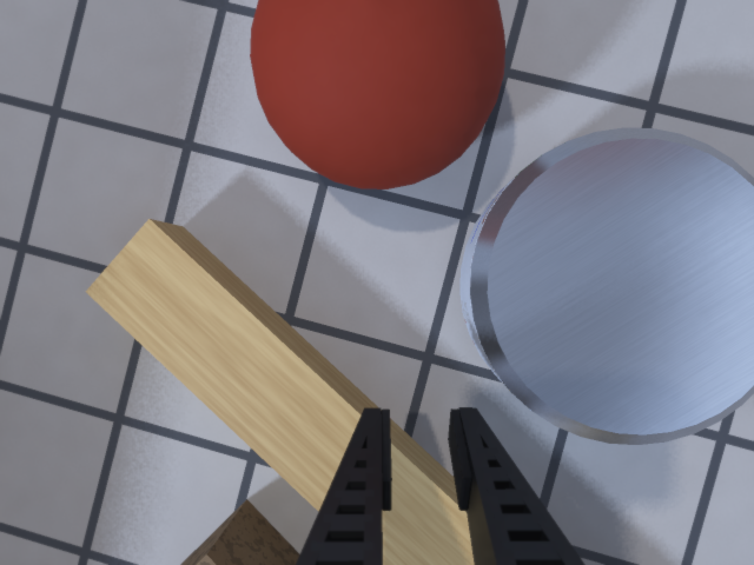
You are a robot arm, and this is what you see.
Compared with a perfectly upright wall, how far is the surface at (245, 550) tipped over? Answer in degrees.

0°

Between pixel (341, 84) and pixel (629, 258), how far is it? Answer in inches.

3 inches

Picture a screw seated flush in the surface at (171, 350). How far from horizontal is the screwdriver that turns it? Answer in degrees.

90°

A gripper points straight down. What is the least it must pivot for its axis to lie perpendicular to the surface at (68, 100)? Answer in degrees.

0°

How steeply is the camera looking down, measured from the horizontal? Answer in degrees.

86°

